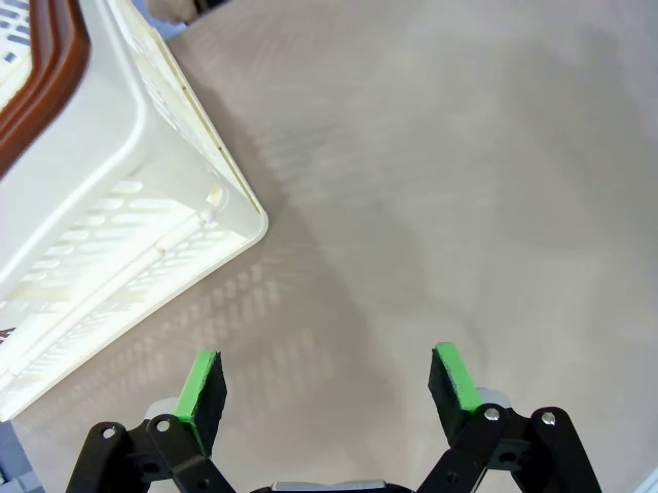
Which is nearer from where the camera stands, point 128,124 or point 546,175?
point 128,124

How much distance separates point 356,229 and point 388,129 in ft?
0.263

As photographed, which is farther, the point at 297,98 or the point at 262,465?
the point at 297,98

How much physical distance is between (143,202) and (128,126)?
0.164ft

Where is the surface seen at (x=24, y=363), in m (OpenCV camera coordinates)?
(-0.205, 0.074, 0.184)

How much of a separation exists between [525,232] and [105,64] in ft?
0.877

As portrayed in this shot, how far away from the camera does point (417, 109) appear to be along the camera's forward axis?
0.266 metres

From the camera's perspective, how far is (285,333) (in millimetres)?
256

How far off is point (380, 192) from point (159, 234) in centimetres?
15.4

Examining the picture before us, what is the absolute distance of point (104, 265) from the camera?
0.164 meters

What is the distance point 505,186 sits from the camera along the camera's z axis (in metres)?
0.252

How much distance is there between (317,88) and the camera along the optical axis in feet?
0.909

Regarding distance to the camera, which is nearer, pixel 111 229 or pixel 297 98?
pixel 111 229

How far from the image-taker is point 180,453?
0.268 feet

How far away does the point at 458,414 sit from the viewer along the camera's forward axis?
0.326ft

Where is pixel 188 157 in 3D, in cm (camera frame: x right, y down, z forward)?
(-5.8, -4.0, 14.5)

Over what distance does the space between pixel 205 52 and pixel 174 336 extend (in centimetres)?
24.9

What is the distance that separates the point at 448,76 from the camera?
10.52 inches

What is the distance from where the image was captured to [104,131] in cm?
8.9

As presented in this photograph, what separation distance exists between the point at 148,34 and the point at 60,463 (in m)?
0.429

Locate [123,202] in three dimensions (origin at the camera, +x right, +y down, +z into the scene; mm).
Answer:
(-80, -20, 131)

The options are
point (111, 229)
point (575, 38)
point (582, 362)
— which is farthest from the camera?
point (575, 38)

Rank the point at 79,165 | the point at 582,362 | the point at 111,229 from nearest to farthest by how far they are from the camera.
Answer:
the point at 79,165 < the point at 111,229 < the point at 582,362
